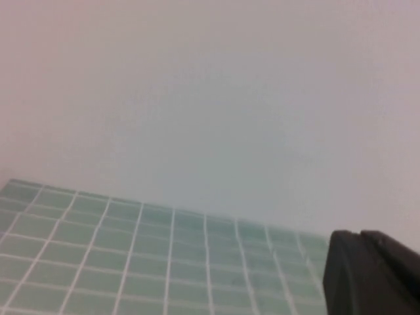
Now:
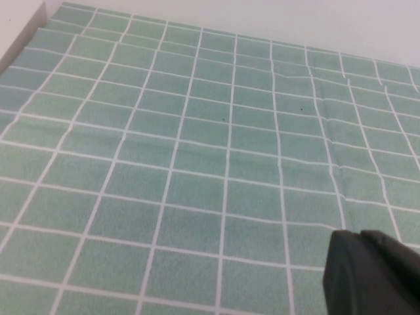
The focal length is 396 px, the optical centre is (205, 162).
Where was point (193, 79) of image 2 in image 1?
[131, 254]
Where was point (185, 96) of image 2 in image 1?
[122, 273]
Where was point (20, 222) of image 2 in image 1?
out of view
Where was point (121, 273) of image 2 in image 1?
out of view
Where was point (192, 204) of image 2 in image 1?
out of view
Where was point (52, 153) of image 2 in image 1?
out of view
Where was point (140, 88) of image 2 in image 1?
[78, 267]
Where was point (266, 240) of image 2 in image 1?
out of view
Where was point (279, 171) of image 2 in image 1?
out of view
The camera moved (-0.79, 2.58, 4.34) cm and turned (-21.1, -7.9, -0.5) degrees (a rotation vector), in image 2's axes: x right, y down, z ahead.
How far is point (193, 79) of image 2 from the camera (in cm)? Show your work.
Match in image 1: (131, 254)
Lens distortion: small
Corrected for the turn = (131, 254) rotated by (21.1, 7.9, 0.5) degrees = (188, 105)
Parallax in y = 105 - 79 = 26 px
Pixels from centre = 105 - 162 = -57 px
Depth = (focal length * move down - pixels from centre * move ahead) / parallax = (396 * 2.58 - (-57) * 4.34) / 26 = (1021.68 - (-247.38)) / 26 = 1269.06 / 26 = 48.8 cm
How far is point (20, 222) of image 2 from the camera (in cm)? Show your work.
Match in image 1: out of view, so can't triangulate
Depth ≈ 29.9 cm
